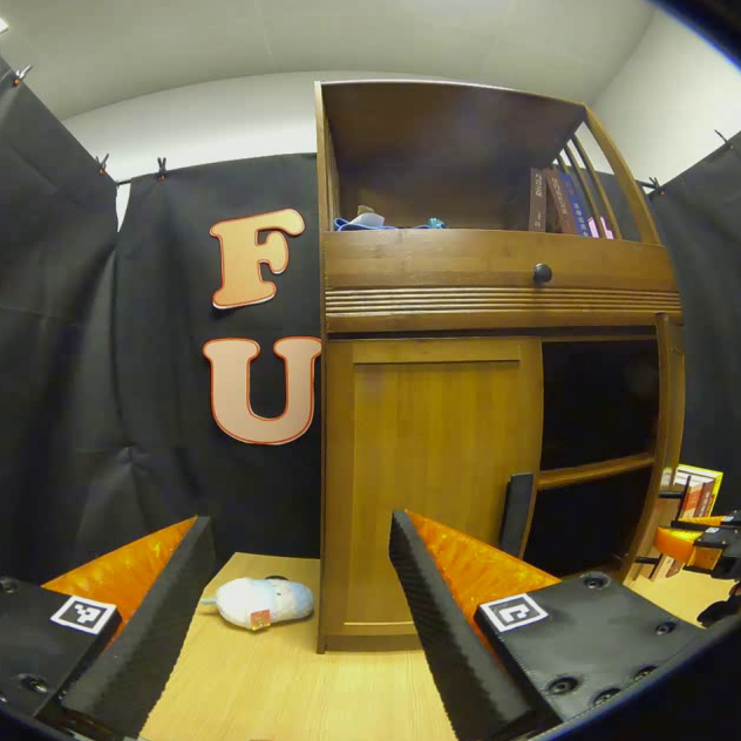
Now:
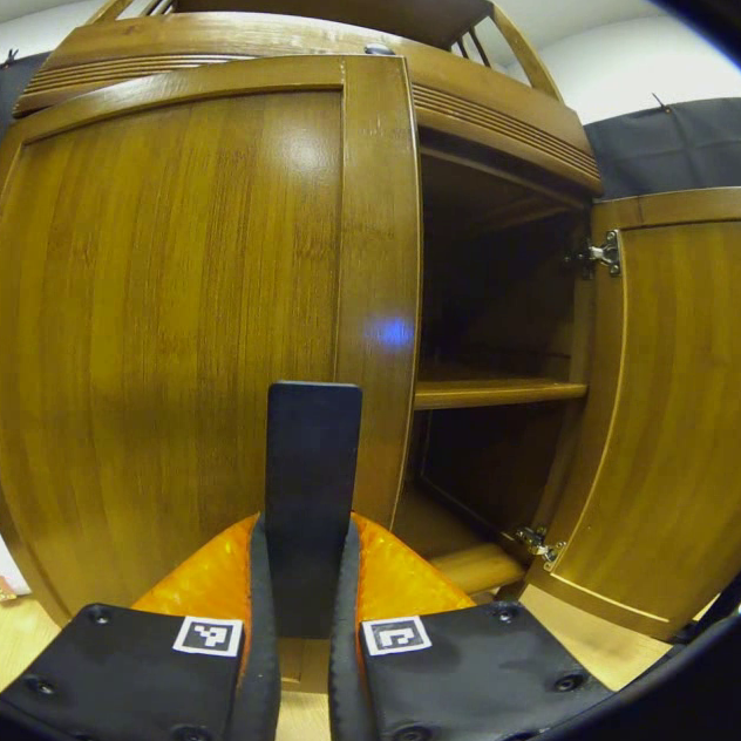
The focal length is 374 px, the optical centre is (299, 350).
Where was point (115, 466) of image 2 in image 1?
hidden
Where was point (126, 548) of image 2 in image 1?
hidden
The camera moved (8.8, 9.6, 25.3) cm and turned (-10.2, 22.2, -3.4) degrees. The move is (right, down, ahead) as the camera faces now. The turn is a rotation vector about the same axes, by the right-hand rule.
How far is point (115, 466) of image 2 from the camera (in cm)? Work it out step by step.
Same point in image 1: hidden, so can't triangulate
Estimated depth ≈ 17.3 cm
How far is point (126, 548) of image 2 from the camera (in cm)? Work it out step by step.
Same point in image 1: hidden, so can't triangulate
Estimated depth ≈ 17.5 cm
